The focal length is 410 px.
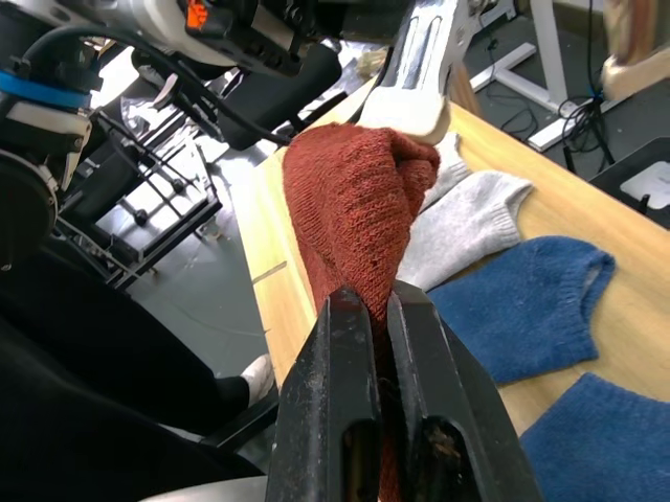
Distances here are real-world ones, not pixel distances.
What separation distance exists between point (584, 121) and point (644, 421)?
1089 millimetres

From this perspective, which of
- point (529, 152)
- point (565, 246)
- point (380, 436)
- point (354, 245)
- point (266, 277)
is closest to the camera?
point (380, 436)

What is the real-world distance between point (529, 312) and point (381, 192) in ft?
0.703

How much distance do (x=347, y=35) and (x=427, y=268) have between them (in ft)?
0.665

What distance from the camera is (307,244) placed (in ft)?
0.379

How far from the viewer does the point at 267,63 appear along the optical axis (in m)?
0.164

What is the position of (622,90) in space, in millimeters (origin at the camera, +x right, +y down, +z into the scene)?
(93, -52, 134)

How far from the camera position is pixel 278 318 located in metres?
0.391

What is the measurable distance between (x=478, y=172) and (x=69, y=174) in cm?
30.7

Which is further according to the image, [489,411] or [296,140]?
[296,140]

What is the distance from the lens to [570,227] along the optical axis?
29.2 centimetres

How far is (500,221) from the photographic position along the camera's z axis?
308 millimetres

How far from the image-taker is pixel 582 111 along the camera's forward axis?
1080mm

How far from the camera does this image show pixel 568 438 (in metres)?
0.220

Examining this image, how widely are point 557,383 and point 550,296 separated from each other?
53 mm

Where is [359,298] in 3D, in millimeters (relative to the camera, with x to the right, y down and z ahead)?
(4, 11, 87)

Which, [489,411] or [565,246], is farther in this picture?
[565,246]

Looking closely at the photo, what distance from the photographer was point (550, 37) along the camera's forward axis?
1068 millimetres

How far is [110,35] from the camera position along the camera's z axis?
197 millimetres

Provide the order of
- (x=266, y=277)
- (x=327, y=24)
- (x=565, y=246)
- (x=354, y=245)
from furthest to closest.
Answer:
(x=266, y=277), (x=565, y=246), (x=327, y=24), (x=354, y=245)

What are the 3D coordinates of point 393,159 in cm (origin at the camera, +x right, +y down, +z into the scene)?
(1.2, -2.0, 9.3)

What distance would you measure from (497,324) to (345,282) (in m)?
0.209

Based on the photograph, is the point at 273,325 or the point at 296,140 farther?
the point at 273,325
